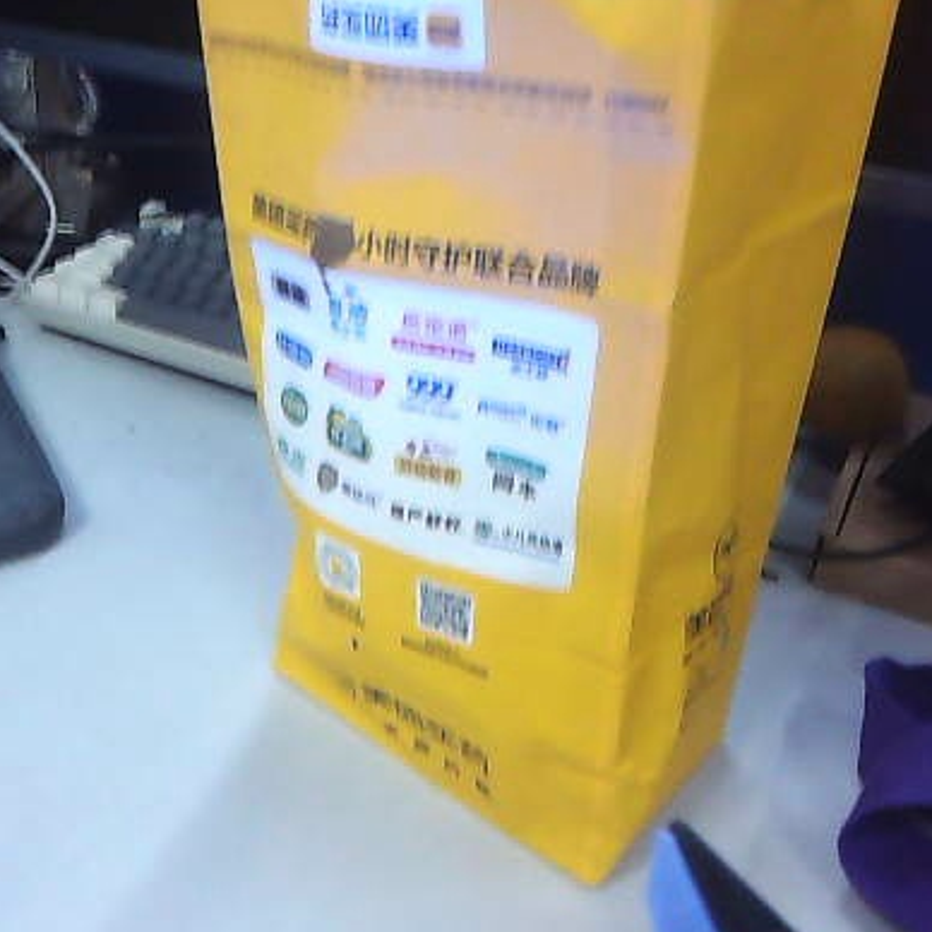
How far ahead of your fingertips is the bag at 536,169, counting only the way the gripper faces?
19.2 cm
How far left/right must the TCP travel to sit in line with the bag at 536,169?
right: 5.2 cm
